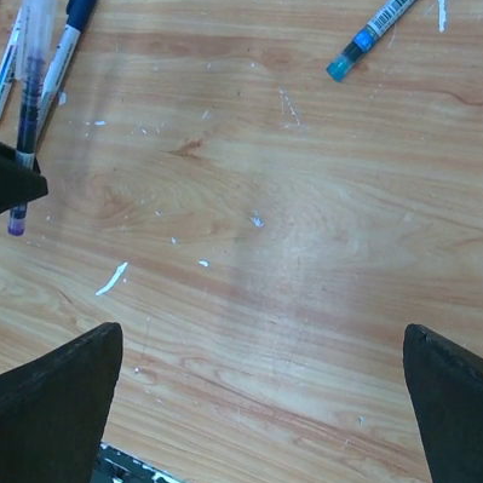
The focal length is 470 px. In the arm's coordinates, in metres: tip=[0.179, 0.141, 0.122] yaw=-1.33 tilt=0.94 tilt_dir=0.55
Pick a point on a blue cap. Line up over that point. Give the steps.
Blue cap: pixel (76, 4)
Spot straight below the gripper: (334, 311)
Gap right in the image ≈ -0.171 m
Gap up in the image ≈ 0.201 m
Image right, in the arm's axes = (cos(yaw), sin(yaw)) = (cos(-1.33), sin(-1.33)) = (0.238, -0.971)
Image up, in the arm's axes = (-sin(yaw), cos(yaw)) = (0.971, 0.238)
Move = gap right × image right + gap up × image up = -0.171 × (0.238, -0.971) + 0.201 × (0.971, 0.238) = (0.154, 0.214) m
New position = tip + move = (0.179, 0.141) + (0.154, 0.214) = (0.333, 0.355) m
Length of the move = √(0.154² + 0.214²) = 0.264 m
Lined up already (within 0.02 m)? 0.264 ≥ 0.02, so no
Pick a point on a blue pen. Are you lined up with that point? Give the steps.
Blue pen: pixel (361, 40)
Spot straight below the gripper: (334, 311)
Gap right in the image ≈ 0.018 m
Gap up in the image ≈ 0.140 m
Image right, in the arm's axes = (cos(yaw), sin(yaw)) = (cos(-1.33), sin(-1.33)) = (0.238, -0.971)
Image up, in the arm's axes = (-sin(yaw), cos(yaw)) = (0.971, 0.238)
Move = gap right × image right + gap up × image up = 0.018 × (0.238, -0.971) + 0.140 × (0.971, 0.238) = (0.140, 0.016) m
New position = tip + move = (0.179, 0.141) + (0.140, 0.016) = (0.319, 0.157) m
Length of the move = √(0.140² + 0.016²) = 0.141 m
Lined up (within 0.02 m)? 0.141 ≥ 0.02, so no
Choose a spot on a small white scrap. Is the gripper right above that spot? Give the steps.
Small white scrap: pixel (119, 270)
Spot straight below the gripper: (334, 311)
Gap right in the image ≈ -0.145 m
Gap up in the image ≈ 0.023 m
Image right, in the arm's axes = (cos(yaw), sin(yaw)) = (cos(-1.33), sin(-1.33)) = (0.238, -0.971)
Image up, in the arm's axes = (-sin(yaw), cos(yaw)) = (0.971, 0.238)
Move = gap right × image right + gap up × image up = -0.145 × (0.238, -0.971) + 0.023 × (0.971, 0.238) = (-0.012, 0.146) m
New position = tip + move = (0.179, 0.141) + (-0.012, 0.146) = (0.167, 0.287) m
Length of the move = √((-0.012)² + 0.146²) = 0.146 m
Lined up (within 0.02 m)? 0.146 ≥ 0.02, so no
